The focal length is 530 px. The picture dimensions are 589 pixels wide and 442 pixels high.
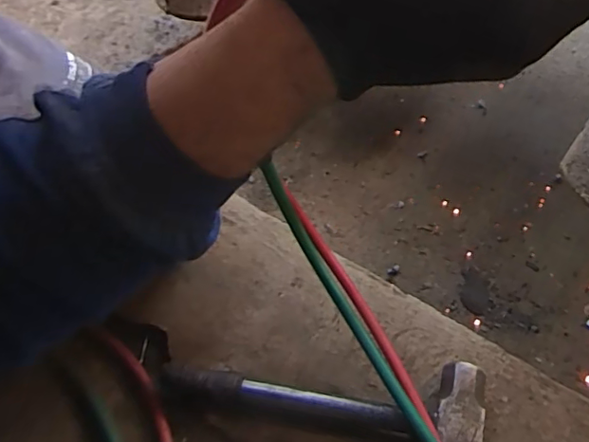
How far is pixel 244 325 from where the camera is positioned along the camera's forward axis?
0.646 metres

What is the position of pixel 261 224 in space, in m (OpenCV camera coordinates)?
(-0.042, 0.005, 0.739)

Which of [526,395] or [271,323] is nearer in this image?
[526,395]

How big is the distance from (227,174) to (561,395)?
0.474 meters

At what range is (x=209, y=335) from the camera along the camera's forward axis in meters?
0.647

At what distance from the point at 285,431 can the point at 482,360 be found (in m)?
0.228

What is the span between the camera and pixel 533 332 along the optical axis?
0.684m

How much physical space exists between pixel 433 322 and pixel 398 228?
25.5 cm

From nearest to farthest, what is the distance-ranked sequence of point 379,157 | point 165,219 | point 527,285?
point 165,219 < point 527,285 < point 379,157

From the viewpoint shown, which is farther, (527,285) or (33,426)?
(527,285)

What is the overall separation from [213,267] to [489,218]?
432 mm

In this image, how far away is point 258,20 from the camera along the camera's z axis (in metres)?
0.212

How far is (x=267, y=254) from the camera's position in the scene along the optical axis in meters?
0.707

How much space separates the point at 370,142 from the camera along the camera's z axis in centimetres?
96.0

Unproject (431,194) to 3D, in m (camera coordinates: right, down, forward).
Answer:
(0.229, -0.044, 0.866)

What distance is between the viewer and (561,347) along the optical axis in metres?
0.661

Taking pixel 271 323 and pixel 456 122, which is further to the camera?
pixel 456 122

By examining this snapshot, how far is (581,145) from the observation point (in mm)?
544

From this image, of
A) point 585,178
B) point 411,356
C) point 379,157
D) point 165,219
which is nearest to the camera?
point 165,219

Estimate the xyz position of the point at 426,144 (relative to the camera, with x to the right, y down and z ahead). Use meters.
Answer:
(0.239, -0.139, 0.939)

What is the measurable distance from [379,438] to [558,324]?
1.087ft

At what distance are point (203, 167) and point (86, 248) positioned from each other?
66mm

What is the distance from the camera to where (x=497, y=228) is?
799 millimetres
